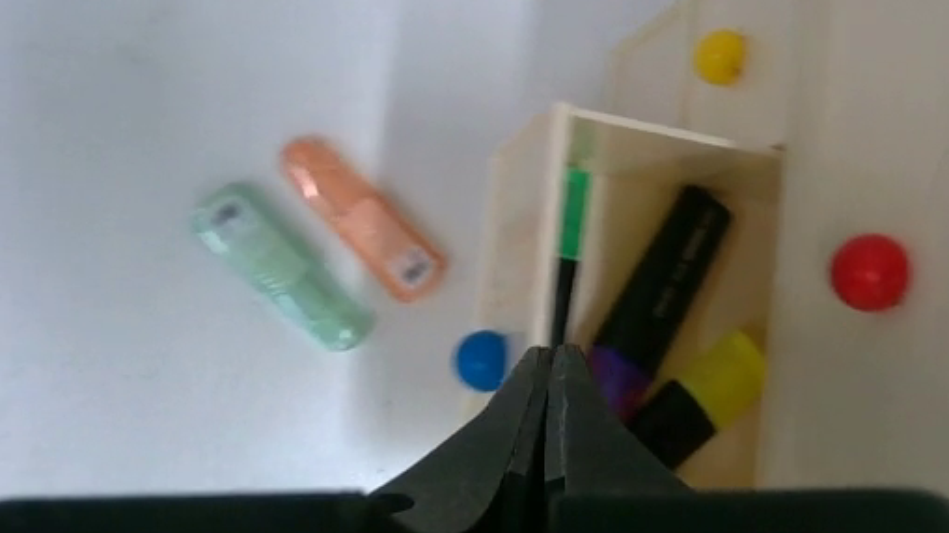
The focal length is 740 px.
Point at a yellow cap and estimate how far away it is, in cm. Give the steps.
Location: (724, 379)
Endpoints: (707, 352), (751, 405)
Apparent size = √((751 - 707)² + (405 - 352)²) = 69 px
Physical size ≈ 2.8 cm
Distance from the camera = focal length × physical size / apparent size = 740 × 2.8 / 69 = 30.0 cm
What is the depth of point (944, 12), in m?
0.17
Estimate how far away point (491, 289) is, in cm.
25.0
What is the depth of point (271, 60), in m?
0.31
